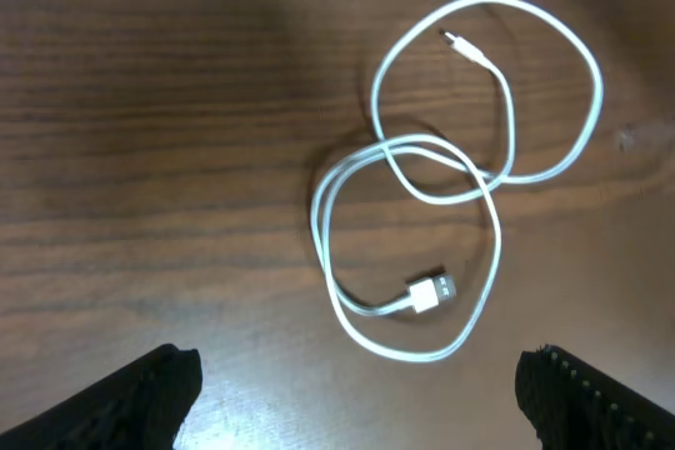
From the wrist camera view, how far is the grey-white connector at (431, 291) from the fingertips? In mm, please. -> 130mm.
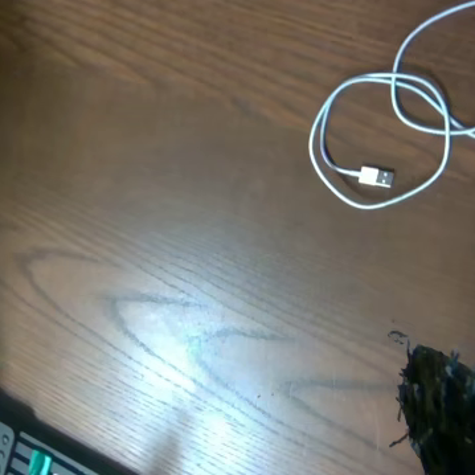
From the wrist camera view, how far is the grey-white connector at (377, 177) from the fingertips? In mm, please. -> 325mm.
